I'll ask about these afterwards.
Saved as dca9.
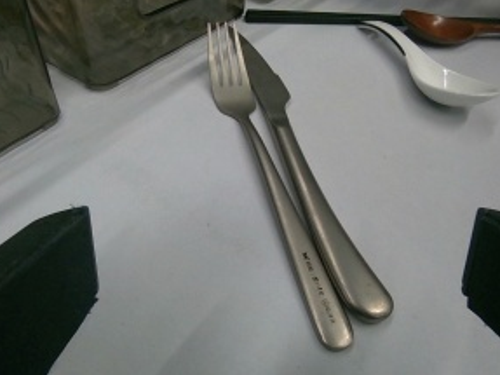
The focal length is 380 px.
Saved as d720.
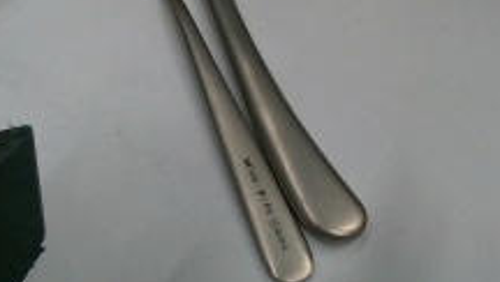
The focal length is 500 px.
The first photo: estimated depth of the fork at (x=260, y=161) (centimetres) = 19
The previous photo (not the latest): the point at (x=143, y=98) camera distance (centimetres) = 22
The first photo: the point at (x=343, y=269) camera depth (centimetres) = 15
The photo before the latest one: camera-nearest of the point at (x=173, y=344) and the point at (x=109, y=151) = point at (x=173, y=344)
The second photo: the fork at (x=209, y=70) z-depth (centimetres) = 17
